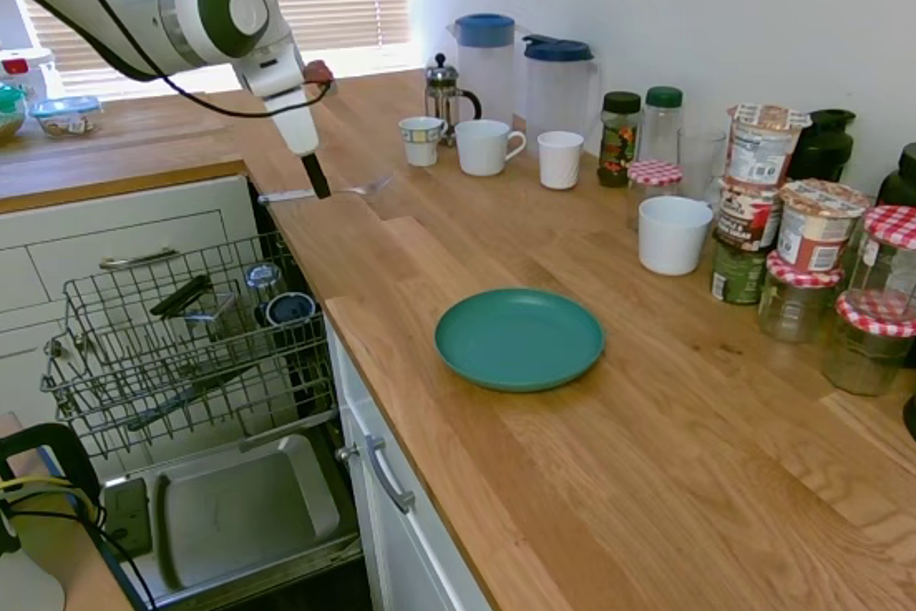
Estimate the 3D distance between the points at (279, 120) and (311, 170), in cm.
13.2
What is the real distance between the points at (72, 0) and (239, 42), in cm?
15.5
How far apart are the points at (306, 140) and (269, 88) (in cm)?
7.1
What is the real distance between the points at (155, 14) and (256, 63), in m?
0.126
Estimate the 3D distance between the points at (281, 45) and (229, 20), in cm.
11.4
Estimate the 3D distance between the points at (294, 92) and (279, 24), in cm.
9.0
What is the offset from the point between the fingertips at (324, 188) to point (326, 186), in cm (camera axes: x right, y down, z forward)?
0.6, 0.0, -1.2
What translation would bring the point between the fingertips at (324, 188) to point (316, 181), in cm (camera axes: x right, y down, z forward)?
-0.5, -0.5, -2.4
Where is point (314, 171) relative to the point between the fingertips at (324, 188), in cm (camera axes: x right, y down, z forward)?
-0.4, -1.7, -3.6
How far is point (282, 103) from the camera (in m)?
0.777
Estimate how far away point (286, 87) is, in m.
0.773
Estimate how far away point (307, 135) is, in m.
0.800
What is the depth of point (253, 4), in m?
0.714
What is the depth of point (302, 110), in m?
0.785
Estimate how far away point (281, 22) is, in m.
0.793
